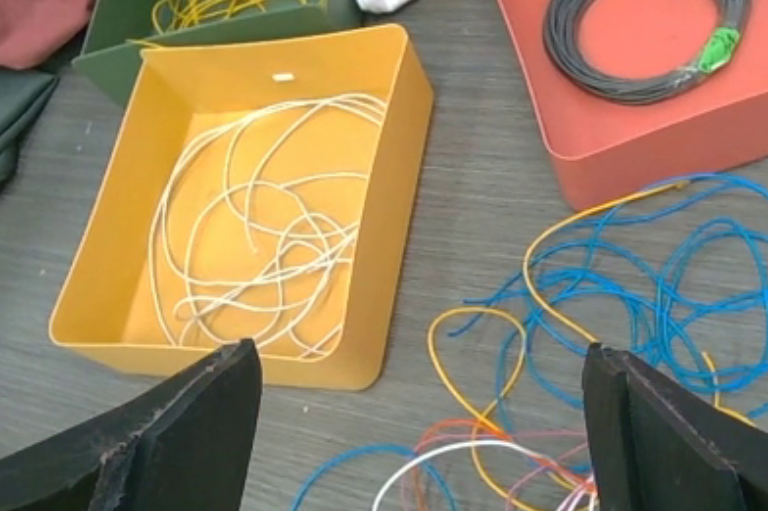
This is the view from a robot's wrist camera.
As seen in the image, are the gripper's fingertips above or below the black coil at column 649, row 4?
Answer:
Below
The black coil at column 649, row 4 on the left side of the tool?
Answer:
No
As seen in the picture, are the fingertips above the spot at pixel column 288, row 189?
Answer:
No
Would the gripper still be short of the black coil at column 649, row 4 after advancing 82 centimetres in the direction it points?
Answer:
No
